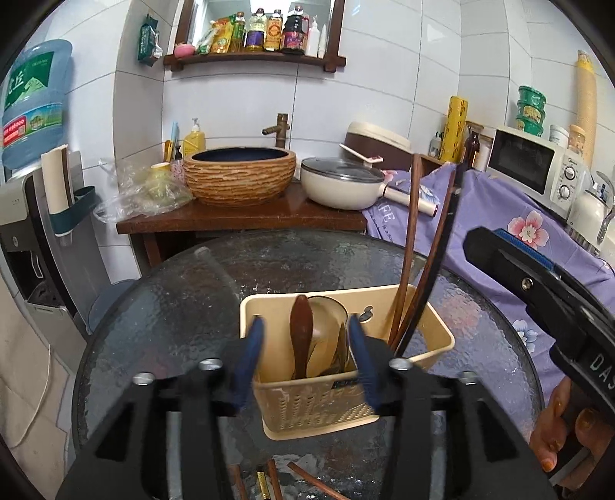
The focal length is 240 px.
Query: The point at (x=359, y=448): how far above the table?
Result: It's 0.0 centimeters up.
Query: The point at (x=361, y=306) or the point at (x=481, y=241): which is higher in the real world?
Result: It's the point at (x=481, y=241).
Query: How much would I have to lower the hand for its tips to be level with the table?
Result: The tips are 17.0 centimeters up.
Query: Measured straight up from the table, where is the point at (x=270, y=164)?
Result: Its height is 13.9 centimeters.
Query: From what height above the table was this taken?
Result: The camera is at 27.0 centimeters.
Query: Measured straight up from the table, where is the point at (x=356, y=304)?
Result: It's 14.3 centimeters up.
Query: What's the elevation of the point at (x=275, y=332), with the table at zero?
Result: It's 12.7 centimeters up.
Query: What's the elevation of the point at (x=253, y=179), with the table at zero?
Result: It's 10.2 centimeters up.
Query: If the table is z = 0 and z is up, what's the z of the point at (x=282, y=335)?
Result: It's 12.4 centimeters up.
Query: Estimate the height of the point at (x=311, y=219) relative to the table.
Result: Its height is 0.0 centimeters.
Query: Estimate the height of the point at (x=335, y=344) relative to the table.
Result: It's 12.8 centimeters up.
